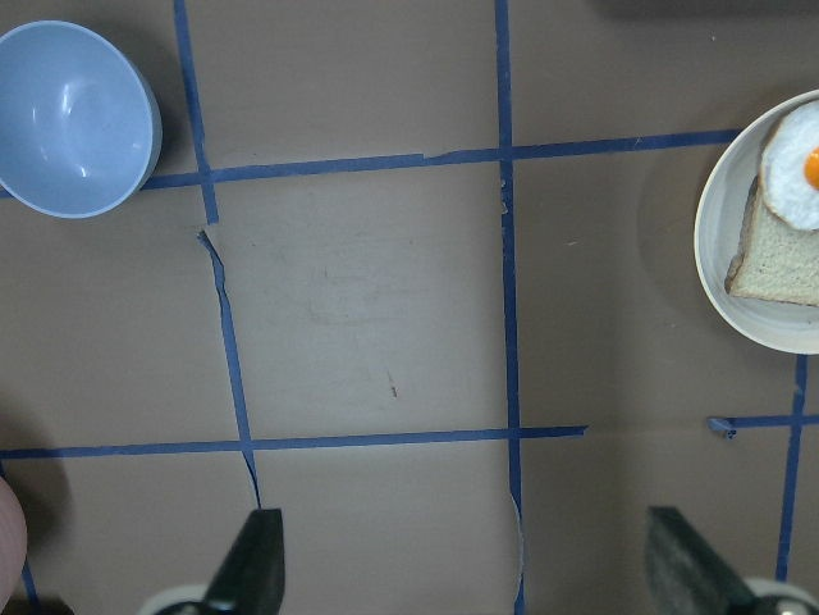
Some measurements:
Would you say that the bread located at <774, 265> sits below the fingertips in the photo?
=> No.
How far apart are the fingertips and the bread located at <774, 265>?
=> 40.4 centimetres.
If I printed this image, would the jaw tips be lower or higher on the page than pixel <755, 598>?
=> Higher.
